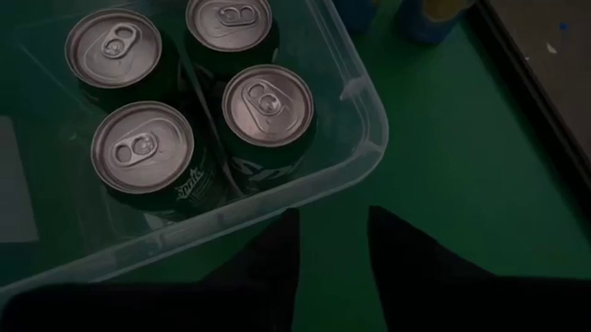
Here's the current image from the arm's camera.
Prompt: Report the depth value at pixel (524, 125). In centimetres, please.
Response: 34.5 centimetres

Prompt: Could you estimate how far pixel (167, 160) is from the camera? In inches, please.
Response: 6.6 inches

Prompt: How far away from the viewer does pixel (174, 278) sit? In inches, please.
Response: 10.5 inches

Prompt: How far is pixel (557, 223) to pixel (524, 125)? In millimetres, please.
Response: 112 millimetres

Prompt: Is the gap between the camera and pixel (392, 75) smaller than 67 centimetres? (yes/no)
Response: yes

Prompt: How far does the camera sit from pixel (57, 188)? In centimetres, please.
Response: 26.7 centimetres

